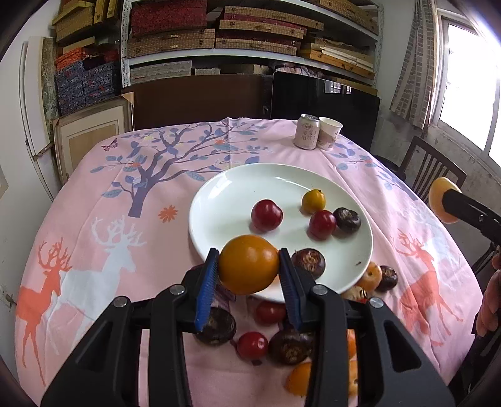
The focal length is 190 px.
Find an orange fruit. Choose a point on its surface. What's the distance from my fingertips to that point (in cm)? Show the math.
Where the fingertips would meet: pixel (247, 256), depth ≈ 13.1 cm
Orange fruit: pixel (247, 264), depth ≈ 10.3 cm
Ahead = object depth − fingertip depth = 10.3 − 13.1 = -2.8 cm
Right of the fingertips ≈ 0.0 cm
Down from the fingertips ≈ -0.3 cm
Distance = √(ahead² + right² + down²) = √((-2.8)² + 0.0² + (-0.3)²) = 2.8 cm
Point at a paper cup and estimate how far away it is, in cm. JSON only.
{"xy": [329, 132], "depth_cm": 47.1}
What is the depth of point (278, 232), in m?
0.263
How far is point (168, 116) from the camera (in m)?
1.013
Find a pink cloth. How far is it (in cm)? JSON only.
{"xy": [110, 219], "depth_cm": 25.4}
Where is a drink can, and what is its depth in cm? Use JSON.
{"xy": [306, 131], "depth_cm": 46.8}
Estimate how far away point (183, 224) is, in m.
0.267
